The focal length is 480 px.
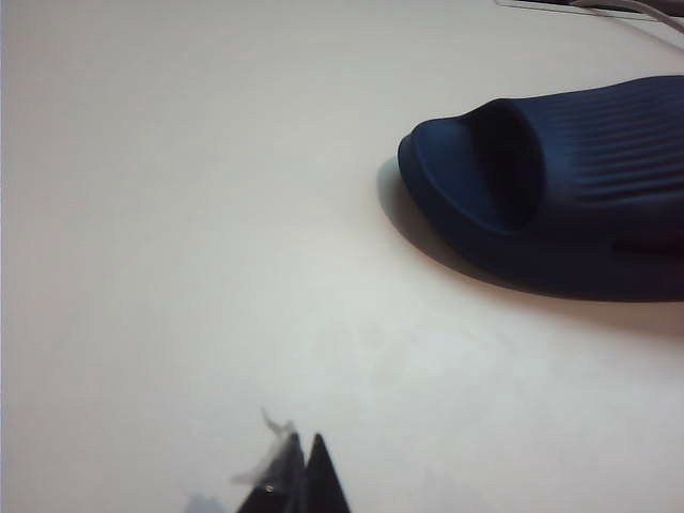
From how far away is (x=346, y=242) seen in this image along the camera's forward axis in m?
0.24

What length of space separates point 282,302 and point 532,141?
13.6 centimetres

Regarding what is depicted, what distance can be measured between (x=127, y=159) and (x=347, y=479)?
202 millimetres

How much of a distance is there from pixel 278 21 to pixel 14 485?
1.216 feet

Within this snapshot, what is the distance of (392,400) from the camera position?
0.19 metres

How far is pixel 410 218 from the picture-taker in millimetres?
258

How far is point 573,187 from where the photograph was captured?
0.21 meters

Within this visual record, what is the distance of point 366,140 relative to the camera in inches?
11.93

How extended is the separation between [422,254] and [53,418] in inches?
6.56

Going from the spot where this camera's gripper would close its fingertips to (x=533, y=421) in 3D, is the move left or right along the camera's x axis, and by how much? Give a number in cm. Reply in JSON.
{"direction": "right", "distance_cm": 8.0}

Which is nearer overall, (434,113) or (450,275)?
(450,275)

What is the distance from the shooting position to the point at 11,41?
13.21 inches

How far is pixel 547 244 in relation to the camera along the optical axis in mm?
212

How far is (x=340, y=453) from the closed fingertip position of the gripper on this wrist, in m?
0.08

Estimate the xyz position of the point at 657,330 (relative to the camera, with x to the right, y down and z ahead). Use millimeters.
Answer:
(142, 34, 226)

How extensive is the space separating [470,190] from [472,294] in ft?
0.17

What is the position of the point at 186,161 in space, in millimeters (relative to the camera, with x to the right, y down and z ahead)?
(-91, -53, 269)

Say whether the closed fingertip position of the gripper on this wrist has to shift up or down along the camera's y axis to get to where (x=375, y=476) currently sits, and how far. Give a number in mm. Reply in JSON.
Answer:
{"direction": "down", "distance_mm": 37}

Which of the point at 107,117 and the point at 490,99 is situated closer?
the point at 107,117

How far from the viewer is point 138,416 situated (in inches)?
6.75

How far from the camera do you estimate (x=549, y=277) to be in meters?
0.22

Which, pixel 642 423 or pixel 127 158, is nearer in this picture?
pixel 642 423

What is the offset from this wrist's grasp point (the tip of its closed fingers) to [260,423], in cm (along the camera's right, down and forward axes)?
(-2.3, 2.2, 8.0)

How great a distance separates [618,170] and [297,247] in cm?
14.7

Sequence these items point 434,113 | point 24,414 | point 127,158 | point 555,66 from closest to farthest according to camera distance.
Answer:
point 24,414, point 127,158, point 434,113, point 555,66

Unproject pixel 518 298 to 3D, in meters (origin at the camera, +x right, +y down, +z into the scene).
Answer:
(0.079, 0.019, 0.229)

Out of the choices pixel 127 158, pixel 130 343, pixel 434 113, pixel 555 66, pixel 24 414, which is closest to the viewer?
pixel 24 414
